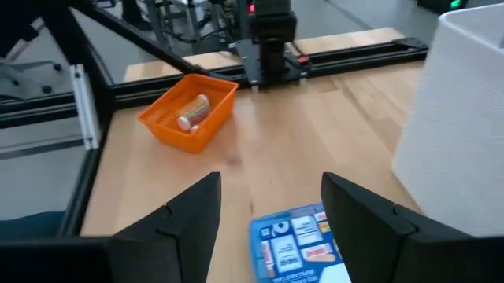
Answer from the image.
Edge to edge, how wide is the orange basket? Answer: Roughly 6.3 inches.
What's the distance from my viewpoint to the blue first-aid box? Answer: Approximately 10.5 inches.
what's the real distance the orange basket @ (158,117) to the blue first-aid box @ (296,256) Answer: That's roughly 12.7 inches.
